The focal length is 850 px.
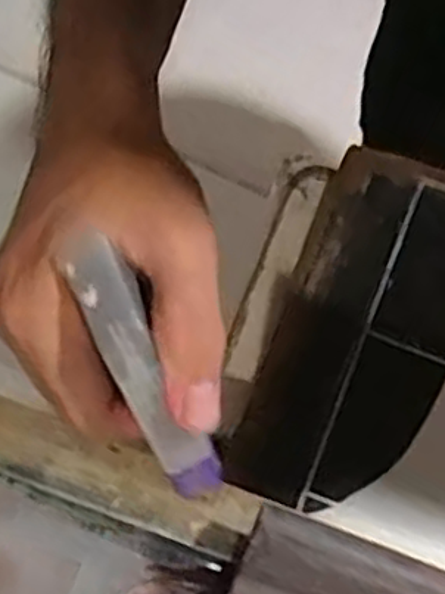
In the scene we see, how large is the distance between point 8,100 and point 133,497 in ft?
3.81

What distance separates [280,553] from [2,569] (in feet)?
0.55

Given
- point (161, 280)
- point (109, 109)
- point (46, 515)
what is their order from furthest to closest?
point (46, 515), point (109, 109), point (161, 280)

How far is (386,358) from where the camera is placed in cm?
49.8

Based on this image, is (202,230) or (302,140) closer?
(202,230)

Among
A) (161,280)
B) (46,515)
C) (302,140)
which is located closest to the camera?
(161,280)

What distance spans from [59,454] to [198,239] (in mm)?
202

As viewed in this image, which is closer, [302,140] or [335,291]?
[335,291]

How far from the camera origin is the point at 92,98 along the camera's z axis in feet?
1.01

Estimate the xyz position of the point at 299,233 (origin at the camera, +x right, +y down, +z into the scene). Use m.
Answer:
(0.046, -0.037, 0.521)

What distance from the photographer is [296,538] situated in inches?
15.14

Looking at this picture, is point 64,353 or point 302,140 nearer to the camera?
point 64,353

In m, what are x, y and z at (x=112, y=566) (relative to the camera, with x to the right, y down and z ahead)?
(-0.060, 0.149, 0.456)

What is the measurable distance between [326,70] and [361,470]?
1093 mm

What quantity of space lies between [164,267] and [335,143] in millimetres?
1219

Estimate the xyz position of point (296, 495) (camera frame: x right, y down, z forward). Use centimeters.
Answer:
(4.2, 11.2, 47.3)

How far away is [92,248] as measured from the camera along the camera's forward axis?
0.895 ft

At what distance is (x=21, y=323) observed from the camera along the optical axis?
0.916ft

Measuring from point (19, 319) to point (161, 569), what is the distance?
23.0 centimetres

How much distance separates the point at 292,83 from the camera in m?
1.45

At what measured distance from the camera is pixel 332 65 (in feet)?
4.80

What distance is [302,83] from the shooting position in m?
1.45

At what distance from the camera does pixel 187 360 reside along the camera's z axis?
0.877 ft
